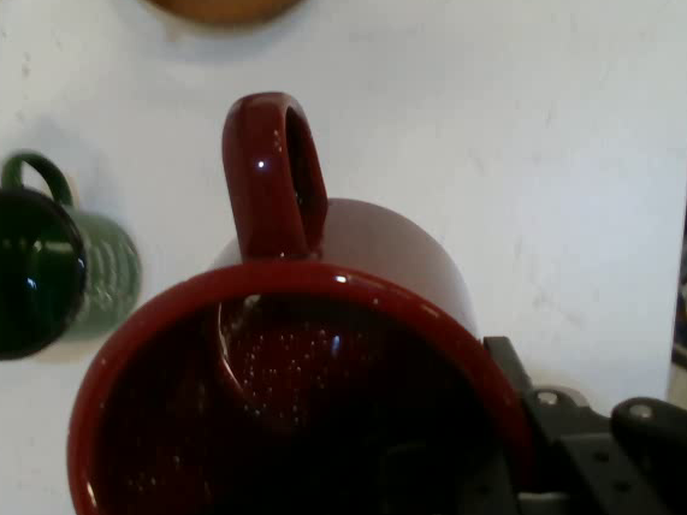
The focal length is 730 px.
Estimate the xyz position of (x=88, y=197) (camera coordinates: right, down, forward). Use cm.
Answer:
(-15.9, -3.7, 45.9)

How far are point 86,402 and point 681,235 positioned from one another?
1.131 feet

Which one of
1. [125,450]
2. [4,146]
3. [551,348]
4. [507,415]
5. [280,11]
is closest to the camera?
[507,415]

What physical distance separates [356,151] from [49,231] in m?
0.194

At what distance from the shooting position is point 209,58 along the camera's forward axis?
44.8 cm

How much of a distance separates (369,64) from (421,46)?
3.2 centimetres

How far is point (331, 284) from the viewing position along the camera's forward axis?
0.120 meters

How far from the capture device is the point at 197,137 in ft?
1.464

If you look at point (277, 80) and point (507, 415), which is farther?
point (277, 80)

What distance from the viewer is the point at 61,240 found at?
1.487 ft

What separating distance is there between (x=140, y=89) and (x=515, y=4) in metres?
0.231

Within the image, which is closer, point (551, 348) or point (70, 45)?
point (551, 348)

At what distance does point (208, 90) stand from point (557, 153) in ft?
0.690

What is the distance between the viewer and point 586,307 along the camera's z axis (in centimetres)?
39.6

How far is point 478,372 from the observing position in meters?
0.126

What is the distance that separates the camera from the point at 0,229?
421 millimetres

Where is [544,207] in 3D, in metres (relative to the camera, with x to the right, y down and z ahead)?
(0.111, -0.028, 0.403)

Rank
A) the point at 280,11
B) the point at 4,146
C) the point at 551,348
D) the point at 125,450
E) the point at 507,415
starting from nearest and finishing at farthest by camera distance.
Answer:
the point at 507,415
the point at 125,450
the point at 551,348
the point at 280,11
the point at 4,146

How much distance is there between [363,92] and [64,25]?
201 millimetres

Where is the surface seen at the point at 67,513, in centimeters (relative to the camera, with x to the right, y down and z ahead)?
(-16.8, 15.6, 45.0)

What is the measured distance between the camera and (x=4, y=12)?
0.479m

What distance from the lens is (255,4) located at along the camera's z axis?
1.408 ft

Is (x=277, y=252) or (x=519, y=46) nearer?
(x=277, y=252)
